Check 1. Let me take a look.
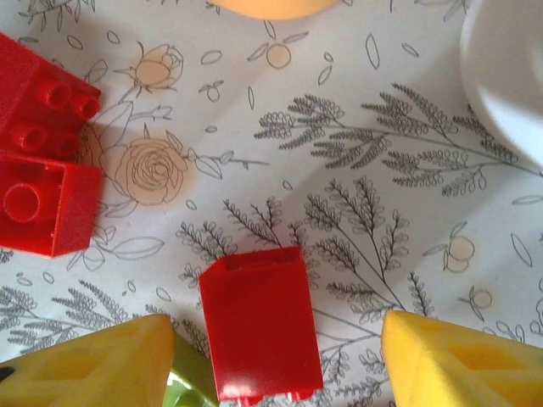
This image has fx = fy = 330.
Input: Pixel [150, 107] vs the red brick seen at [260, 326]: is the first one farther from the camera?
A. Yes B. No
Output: A
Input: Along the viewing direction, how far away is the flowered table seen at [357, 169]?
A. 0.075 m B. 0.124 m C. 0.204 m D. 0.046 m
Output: B
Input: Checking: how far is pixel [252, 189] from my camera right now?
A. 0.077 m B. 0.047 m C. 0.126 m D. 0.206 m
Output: C
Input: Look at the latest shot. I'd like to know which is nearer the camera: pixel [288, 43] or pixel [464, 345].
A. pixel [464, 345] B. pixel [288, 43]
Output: A
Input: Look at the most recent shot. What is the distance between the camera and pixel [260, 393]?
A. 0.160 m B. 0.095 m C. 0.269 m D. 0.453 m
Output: B
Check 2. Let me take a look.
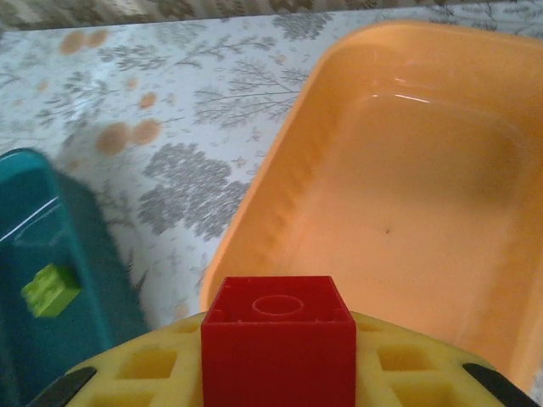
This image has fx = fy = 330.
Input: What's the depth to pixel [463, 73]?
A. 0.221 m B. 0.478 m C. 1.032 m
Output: A
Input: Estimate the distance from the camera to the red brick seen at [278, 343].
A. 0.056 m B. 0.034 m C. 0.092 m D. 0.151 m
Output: A
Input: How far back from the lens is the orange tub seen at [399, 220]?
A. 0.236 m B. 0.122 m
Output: A
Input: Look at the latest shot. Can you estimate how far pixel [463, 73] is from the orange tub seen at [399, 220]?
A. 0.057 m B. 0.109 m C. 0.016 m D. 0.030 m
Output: B
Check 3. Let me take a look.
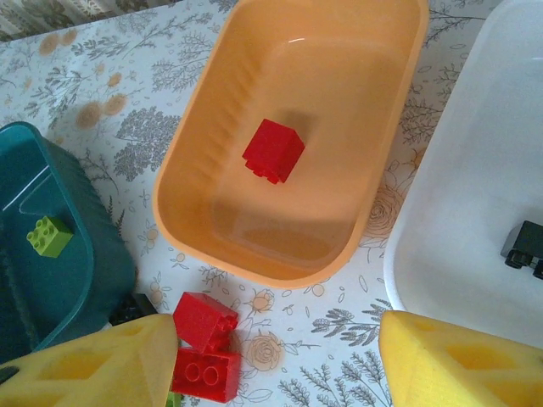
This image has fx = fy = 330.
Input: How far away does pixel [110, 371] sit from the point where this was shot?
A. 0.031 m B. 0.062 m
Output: B
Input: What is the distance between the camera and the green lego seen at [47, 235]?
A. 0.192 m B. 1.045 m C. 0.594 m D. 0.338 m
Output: D
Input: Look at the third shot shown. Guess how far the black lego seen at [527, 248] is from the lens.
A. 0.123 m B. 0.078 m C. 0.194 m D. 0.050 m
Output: C
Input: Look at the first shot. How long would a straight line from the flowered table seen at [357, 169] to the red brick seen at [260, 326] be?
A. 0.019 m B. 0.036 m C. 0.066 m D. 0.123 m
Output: C
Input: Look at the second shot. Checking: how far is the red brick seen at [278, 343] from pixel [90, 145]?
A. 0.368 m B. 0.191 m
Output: A
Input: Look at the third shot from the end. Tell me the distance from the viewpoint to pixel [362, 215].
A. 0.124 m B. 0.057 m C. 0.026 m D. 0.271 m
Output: A
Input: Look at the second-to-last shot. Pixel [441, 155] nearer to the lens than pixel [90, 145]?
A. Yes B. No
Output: A
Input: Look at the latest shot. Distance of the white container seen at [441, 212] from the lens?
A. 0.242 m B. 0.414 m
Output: A
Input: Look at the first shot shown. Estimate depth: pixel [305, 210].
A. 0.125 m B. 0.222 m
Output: A
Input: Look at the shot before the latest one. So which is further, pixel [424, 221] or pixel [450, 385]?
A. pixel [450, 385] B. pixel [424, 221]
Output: B
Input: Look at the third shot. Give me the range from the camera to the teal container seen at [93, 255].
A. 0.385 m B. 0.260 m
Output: B
